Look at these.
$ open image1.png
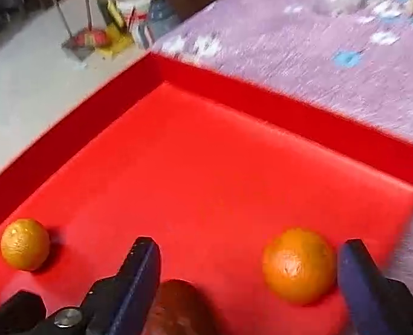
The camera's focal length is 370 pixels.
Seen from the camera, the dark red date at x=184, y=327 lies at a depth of 14.7 centimetres.
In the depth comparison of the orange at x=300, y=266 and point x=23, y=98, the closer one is the orange at x=300, y=266.
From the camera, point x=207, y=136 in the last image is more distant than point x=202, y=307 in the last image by 9.9 centimetres.
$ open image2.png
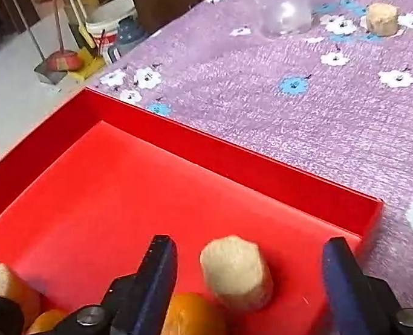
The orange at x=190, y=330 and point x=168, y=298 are 4.2 centimetres apart.
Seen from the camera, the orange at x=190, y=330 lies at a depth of 13.7 centimetres.
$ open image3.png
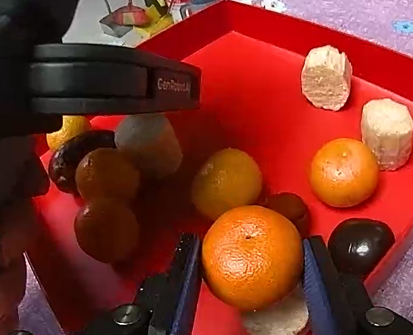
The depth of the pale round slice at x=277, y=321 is 13.0 centimetres.
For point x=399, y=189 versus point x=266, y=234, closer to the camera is point x=266, y=234.
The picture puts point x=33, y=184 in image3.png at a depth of 12.7 centimetres.
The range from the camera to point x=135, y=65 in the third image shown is 10.4 centimetres.
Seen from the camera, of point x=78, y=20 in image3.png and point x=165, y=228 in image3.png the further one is point x=78, y=20 in image3.png.
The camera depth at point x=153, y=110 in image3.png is 11.6 centimetres.
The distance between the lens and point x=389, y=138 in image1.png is 17.4 centimetres.
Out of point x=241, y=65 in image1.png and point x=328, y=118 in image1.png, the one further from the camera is point x=241, y=65 in image1.png.
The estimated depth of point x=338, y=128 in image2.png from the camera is 22.5 centimetres.
